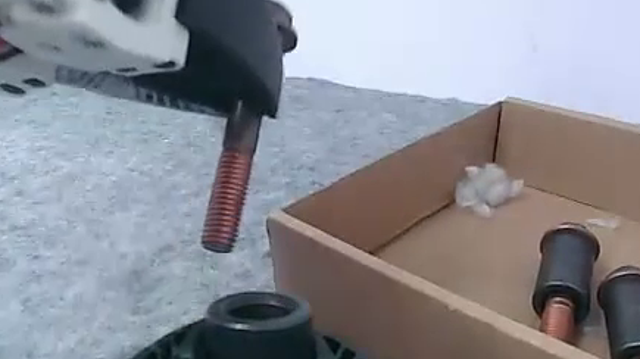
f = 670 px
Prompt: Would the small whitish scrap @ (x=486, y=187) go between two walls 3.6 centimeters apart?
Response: Yes.

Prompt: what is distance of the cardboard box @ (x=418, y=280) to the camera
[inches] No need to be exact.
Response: 7

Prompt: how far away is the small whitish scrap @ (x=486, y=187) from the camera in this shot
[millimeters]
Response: 287

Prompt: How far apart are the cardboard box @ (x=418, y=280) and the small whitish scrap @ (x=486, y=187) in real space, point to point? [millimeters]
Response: 121

